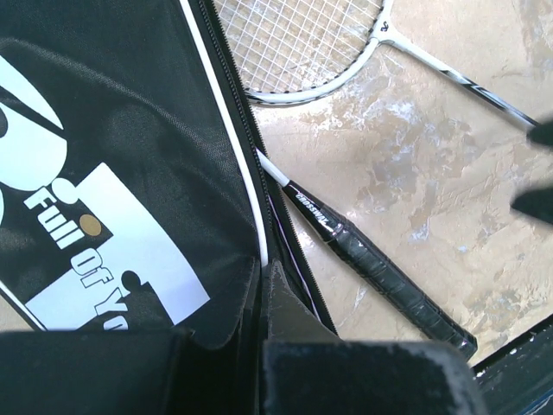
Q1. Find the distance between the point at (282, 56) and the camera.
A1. ~9.5 in

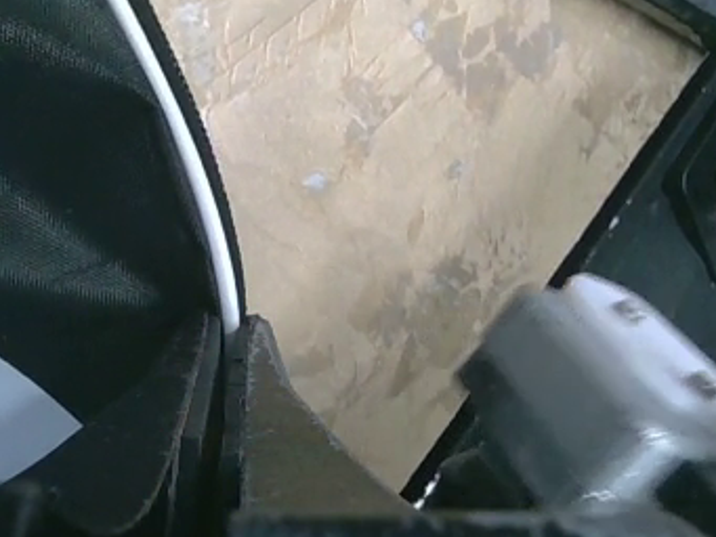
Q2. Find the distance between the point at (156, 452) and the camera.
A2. ~3.3 in

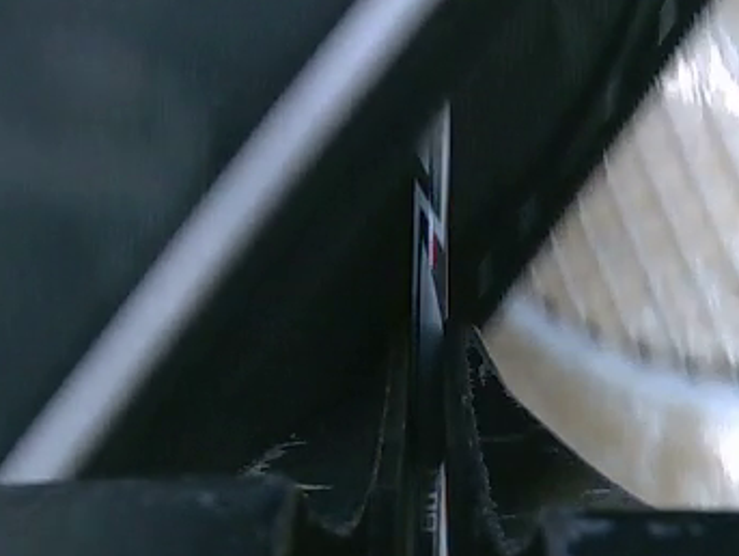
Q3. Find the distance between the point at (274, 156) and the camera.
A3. ~7.1 in

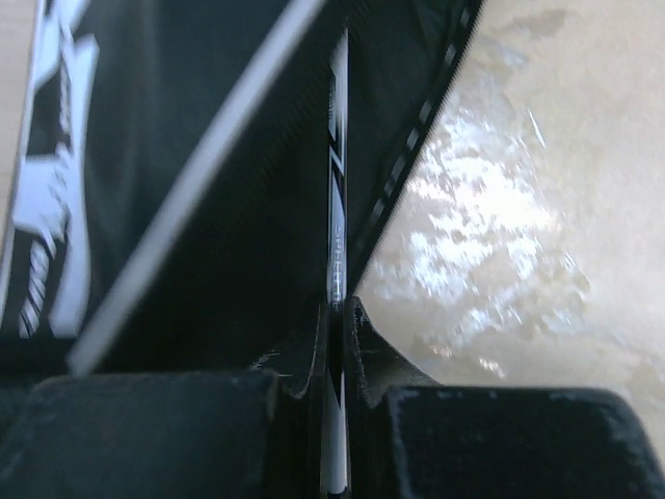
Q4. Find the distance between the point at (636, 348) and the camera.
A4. ~8.6 in

